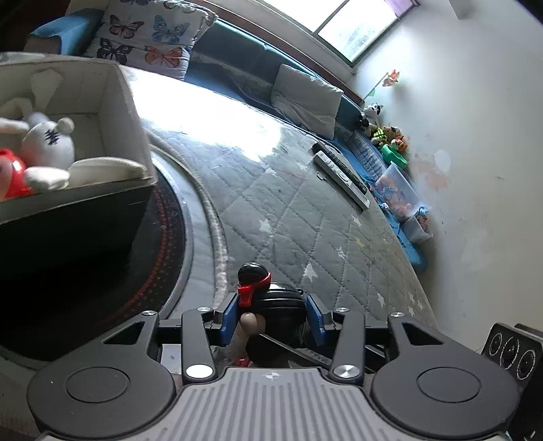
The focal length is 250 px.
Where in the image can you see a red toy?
(10, 176)

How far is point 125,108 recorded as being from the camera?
160 millimetres

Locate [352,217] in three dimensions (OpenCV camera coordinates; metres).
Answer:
(0.146, -0.040, 0.449)

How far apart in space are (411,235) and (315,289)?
1670 millimetres

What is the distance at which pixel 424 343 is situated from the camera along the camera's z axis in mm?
73

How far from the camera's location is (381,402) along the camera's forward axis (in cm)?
4.7

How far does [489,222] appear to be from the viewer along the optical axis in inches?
51.98

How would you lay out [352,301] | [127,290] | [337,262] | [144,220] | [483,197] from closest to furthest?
[127,290]
[144,220]
[352,301]
[337,262]
[483,197]

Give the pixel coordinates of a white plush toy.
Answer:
[48, 142]

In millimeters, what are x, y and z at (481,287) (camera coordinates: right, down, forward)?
(1489, 351, 1330)

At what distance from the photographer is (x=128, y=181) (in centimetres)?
12.3

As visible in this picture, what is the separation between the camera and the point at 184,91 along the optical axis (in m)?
0.36

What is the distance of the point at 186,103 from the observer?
34.3cm

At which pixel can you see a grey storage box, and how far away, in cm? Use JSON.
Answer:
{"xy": [112, 112], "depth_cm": 18.0}

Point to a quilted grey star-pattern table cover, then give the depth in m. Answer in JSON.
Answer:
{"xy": [305, 217], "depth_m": 0.347}

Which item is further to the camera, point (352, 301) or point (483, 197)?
point (483, 197)

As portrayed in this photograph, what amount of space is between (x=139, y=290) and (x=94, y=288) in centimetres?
3.5

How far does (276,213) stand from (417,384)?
272mm

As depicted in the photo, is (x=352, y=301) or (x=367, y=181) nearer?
(x=352, y=301)

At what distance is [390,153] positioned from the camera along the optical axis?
1.81 m

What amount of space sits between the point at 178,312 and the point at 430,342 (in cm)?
16.2
